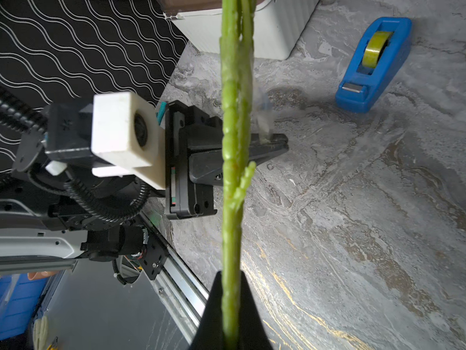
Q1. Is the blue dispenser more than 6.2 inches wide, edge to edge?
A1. No.

